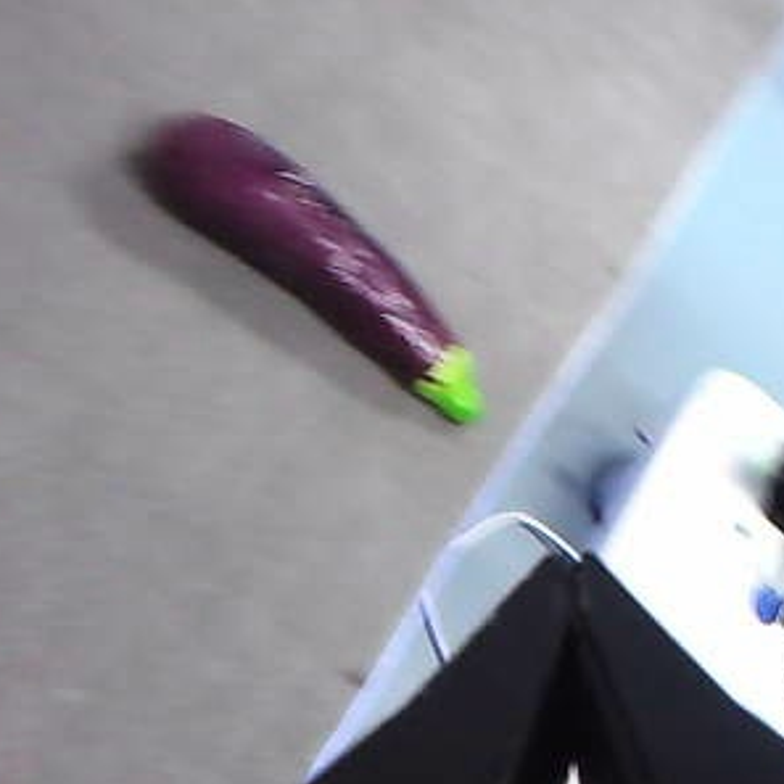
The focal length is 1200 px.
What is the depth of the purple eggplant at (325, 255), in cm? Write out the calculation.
Physical size ≈ 4.1 cm
Edge pixels: (295, 297), (353, 219)
Size in the image = √((353 − 295)² + (297 − 219)²) = 97 px
Depth = focal length × physical size / size in the image = 1200 × 4.1 / 97 = 50.7 cm
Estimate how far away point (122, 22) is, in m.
0.515
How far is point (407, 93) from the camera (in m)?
0.586
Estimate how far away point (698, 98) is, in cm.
70.8
